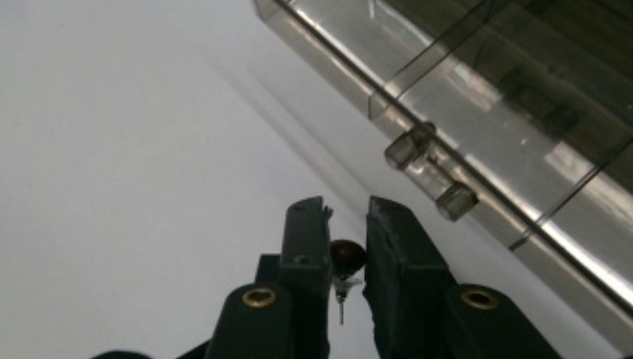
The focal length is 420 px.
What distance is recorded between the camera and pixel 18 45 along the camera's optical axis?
254 millimetres

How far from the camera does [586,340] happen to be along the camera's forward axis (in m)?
0.160

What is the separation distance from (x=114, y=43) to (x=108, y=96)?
3.7 cm

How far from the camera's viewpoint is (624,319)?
0.526 ft

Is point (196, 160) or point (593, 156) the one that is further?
point (196, 160)

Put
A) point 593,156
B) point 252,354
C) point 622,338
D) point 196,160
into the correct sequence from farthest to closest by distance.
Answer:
point 196,160
point 593,156
point 622,338
point 252,354

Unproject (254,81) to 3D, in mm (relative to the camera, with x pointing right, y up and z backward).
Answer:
(-33, 52, -224)

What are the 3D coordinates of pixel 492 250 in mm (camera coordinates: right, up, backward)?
(74, -30, -177)

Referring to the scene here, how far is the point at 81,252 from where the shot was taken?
7.73 inches

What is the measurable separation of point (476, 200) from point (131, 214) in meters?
0.157

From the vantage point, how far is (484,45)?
0.609 feet

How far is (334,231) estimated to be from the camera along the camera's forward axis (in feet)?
0.617

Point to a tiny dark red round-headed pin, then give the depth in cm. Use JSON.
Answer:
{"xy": [346, 258], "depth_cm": 8.7}

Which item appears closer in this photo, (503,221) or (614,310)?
(503,221)

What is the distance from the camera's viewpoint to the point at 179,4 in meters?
0.251

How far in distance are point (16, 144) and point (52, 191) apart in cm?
4.1

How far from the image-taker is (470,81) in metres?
0.208

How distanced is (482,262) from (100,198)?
0.601 ft
